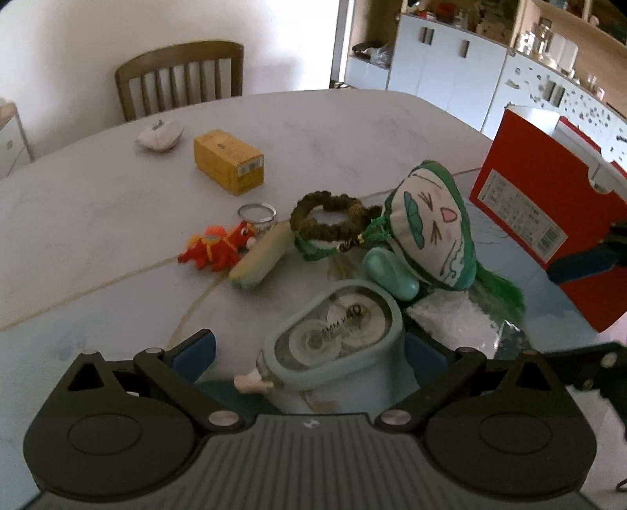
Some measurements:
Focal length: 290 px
camera distance the point at column 359, row 47 minus the green plush pouch at column 431, row 228 ... 2205 mm
larger camera distance the point at column 358, row 175 or the teal case at column 392, row 271 ... The point at column 358, row 175
the table at column 98, row 204 range from camera ... 222 mm
the point at column 241, row 125 or the point at column 522, row 115 in front ... The point at column 522, row 115
